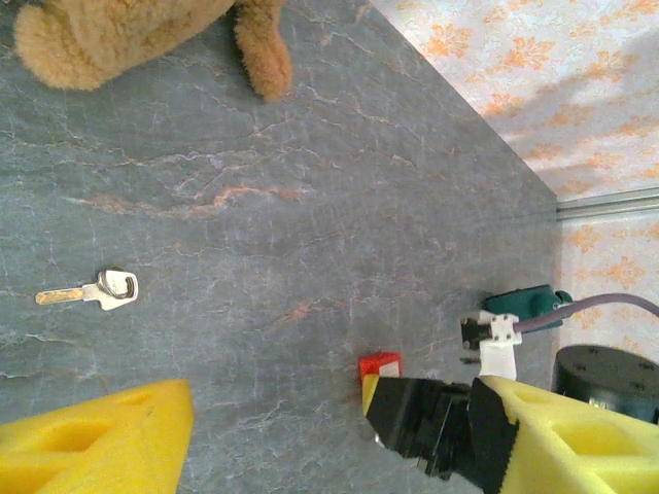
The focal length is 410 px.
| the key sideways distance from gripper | 13.1 centimetres left |
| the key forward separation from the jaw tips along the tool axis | 14.0 centimetres |
